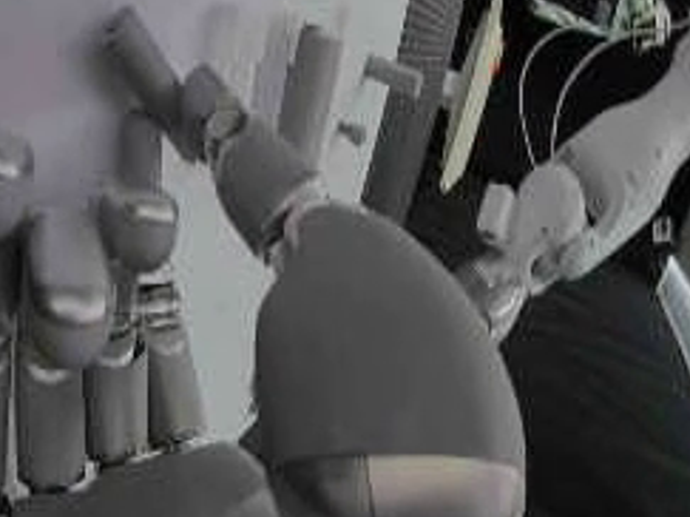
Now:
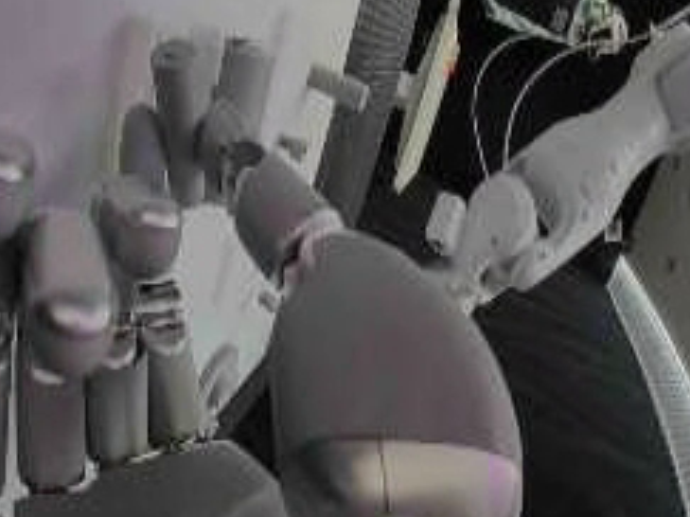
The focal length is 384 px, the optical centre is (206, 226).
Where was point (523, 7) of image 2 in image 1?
[565, 0]
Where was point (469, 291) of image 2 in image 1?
[520, 281]
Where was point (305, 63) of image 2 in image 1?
[362, 54]
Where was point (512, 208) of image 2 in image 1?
[561, 196]
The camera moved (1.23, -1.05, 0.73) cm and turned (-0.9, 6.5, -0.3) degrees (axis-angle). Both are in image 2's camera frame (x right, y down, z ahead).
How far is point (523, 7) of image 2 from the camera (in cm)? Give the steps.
In image 1: (565, 0)
Lens distortion: too large to triangulate
Depth ≈ 92.5 cm
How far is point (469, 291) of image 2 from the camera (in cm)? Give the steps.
In image 1: (520, 281)
Lens distortion: too large to triangulate
Depth ≈ 40.6 cm
